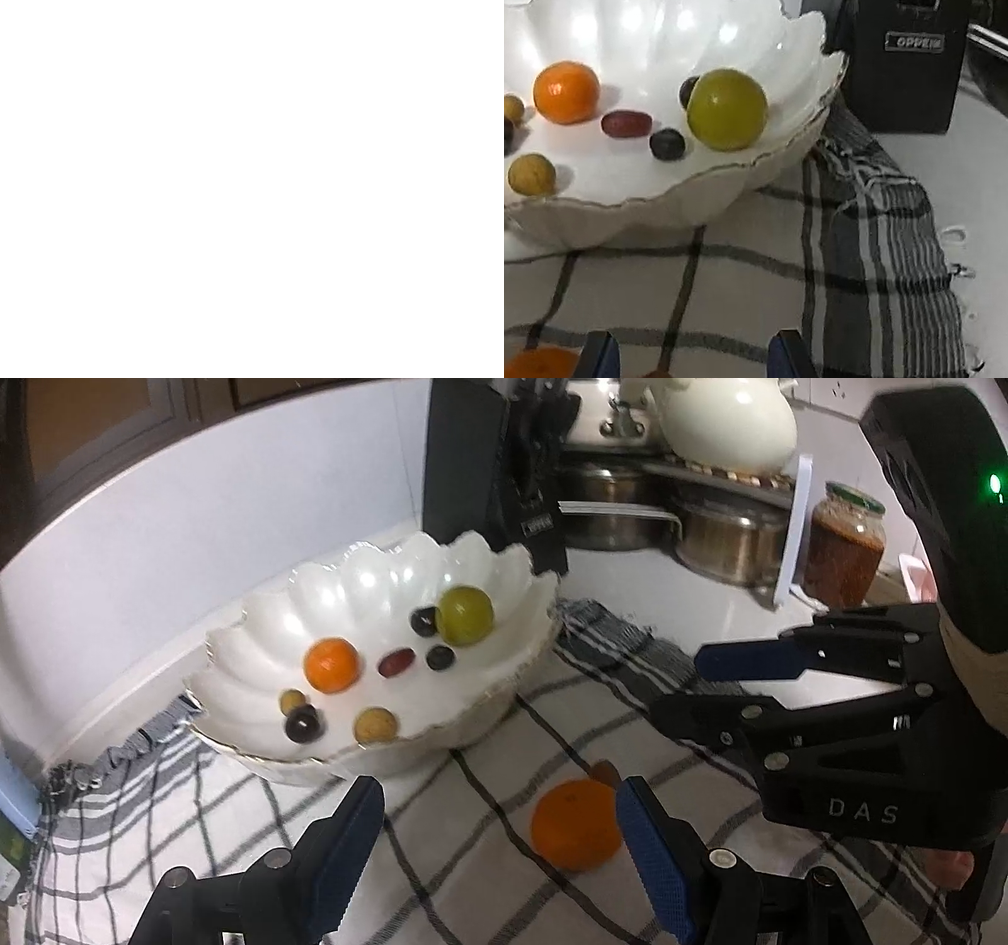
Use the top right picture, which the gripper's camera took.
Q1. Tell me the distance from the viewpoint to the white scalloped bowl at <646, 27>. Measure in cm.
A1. About 38.2 cm.

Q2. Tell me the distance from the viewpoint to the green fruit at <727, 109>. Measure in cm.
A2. About 27.2 cm.

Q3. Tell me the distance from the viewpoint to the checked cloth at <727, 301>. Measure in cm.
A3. About 22.8 cm.

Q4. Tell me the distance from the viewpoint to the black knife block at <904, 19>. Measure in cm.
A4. About 27.4 cm.

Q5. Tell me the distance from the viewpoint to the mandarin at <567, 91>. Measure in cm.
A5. About 30.7 cm.

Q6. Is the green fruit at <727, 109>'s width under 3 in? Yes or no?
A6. Yes.

